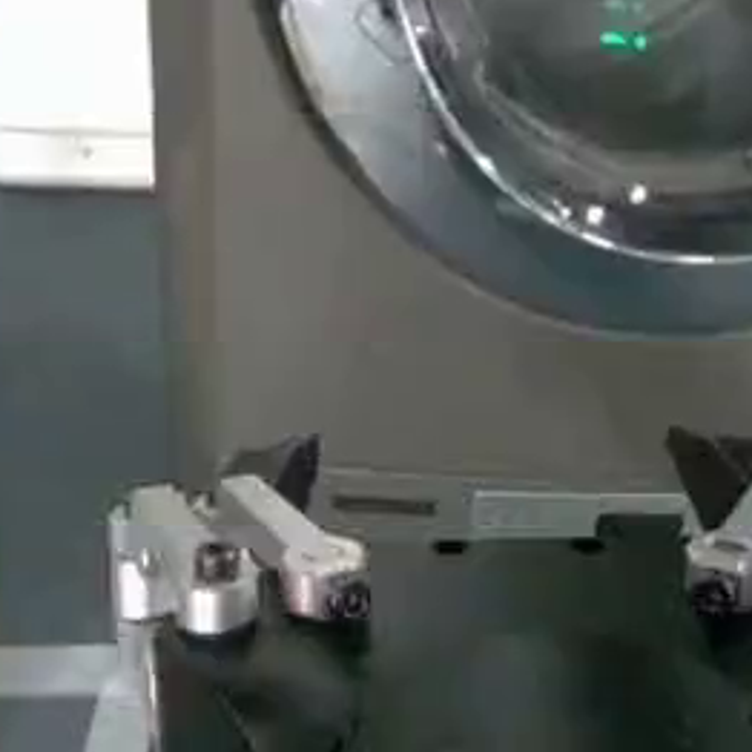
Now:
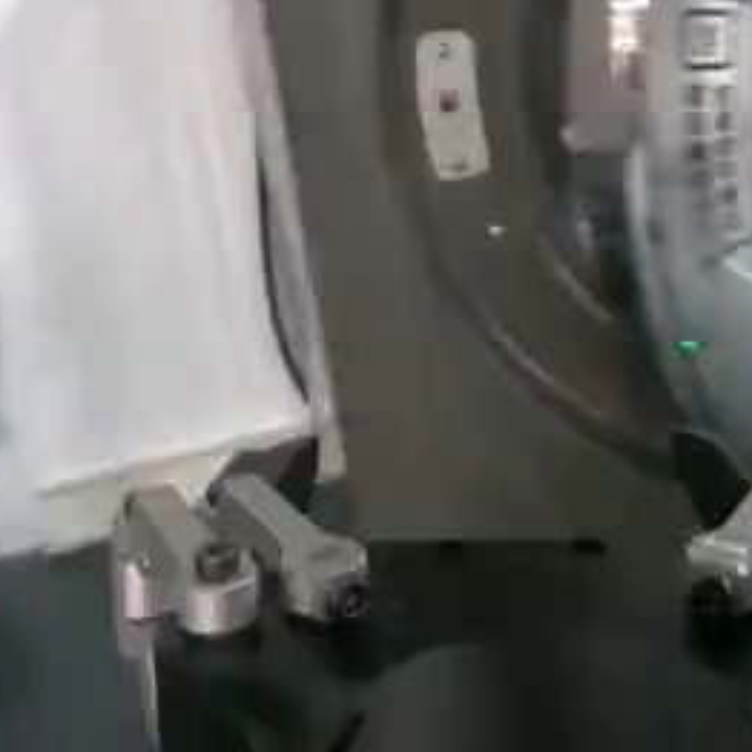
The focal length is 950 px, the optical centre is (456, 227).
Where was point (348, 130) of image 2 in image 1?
out of view
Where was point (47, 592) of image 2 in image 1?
out of view
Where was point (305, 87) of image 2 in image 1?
out of view
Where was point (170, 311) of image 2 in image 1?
out of view
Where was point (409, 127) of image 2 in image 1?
out of view
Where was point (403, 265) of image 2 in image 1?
out of view
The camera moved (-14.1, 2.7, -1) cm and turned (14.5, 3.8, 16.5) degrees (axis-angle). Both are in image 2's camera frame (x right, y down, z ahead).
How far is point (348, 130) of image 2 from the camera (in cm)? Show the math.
Same point in image 1: out of view, so can't triangulate
Depth by eye ~ 51.7 cm
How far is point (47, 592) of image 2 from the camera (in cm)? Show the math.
Same point in image 1: out of view, so can't triangulate
Depth by eye ~ 112.9 cm
